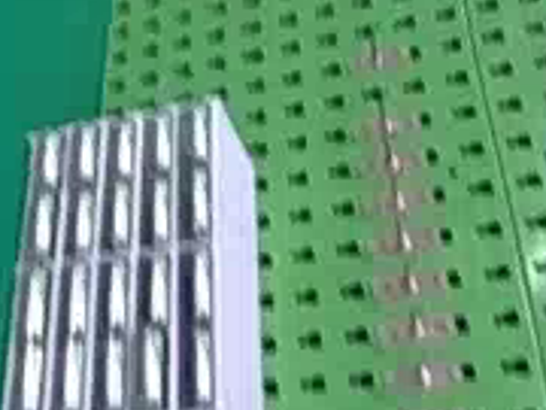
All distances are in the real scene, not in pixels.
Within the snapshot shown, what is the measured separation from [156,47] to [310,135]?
0.961 feet

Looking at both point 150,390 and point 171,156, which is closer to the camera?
point 150,390

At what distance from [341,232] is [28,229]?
0.339 metres

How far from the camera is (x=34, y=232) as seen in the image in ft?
2.138

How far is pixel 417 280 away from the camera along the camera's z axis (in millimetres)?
701

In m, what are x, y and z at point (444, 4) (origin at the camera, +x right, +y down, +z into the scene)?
(0.212, -0.249, 0.854)

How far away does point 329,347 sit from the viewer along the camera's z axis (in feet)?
2.262

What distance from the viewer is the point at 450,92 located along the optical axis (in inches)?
31.26

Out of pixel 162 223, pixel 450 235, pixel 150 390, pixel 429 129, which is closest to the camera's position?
pixel 150 390

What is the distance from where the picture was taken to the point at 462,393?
2.095ft

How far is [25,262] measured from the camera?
0.645 metres

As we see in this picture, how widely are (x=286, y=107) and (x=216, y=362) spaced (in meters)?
0.391

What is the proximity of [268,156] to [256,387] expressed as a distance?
292 mm

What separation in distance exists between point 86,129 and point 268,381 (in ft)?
1.094

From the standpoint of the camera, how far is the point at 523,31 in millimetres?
807

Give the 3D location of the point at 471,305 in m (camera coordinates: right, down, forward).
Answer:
(0.200, 0.103, 0.676)

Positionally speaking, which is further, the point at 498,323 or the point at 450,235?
the point at 450,235

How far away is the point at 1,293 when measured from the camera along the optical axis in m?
0.620

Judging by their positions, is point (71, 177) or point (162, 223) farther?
point (71, 177)

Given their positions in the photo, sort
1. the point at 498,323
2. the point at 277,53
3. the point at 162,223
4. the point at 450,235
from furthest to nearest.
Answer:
the point at 277,53, the point at 450,235, the point at 498,323, the point at 162,223

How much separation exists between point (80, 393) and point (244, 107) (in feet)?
1.420

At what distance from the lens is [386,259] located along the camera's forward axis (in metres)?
0.719

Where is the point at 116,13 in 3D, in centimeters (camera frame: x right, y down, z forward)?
(-23.8, -28.8, 99.6)
